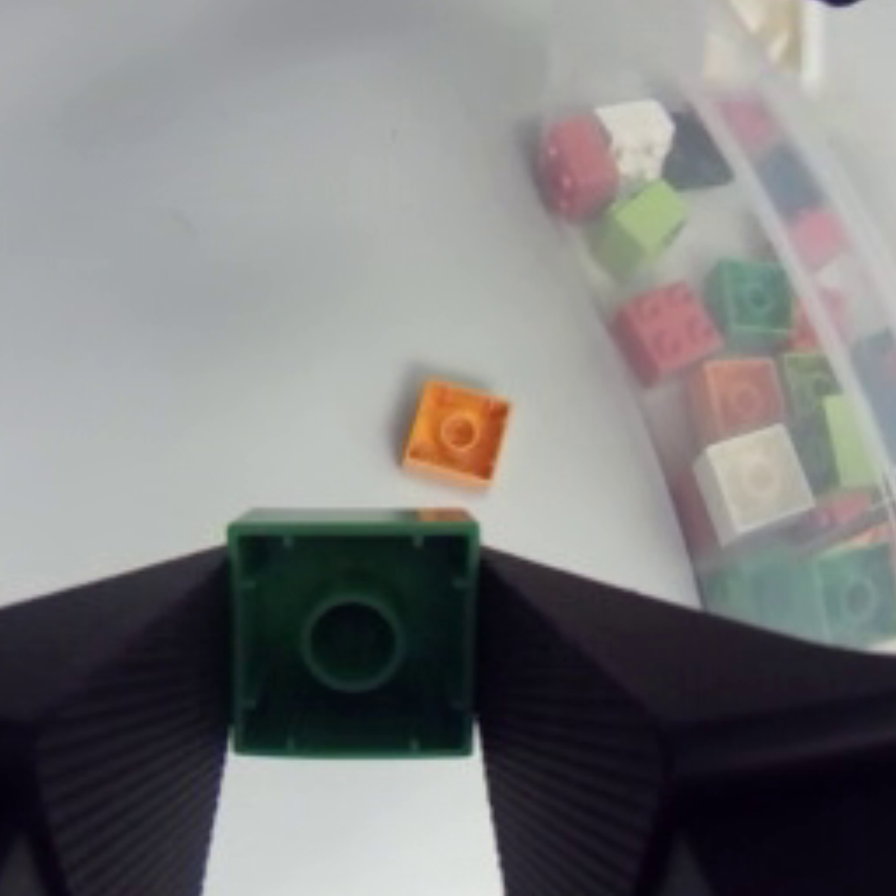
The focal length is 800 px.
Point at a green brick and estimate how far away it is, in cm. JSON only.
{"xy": [351, 575], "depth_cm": 9.5}
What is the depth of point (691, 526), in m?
0.27
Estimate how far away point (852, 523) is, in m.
0.16
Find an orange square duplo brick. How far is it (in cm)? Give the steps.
Location: (453, 446)
Edges: (416, 422), (499, 448)
Span in pixels = √((499 − 416)² + (448 − 422)²) = 87 px
Actual span ≈ 3.1 cm
Distance = focal length × actual span ÷ span in pixels = 800 × 3.1 ÷ 87 = 28.5 cm
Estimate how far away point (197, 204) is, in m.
0.34
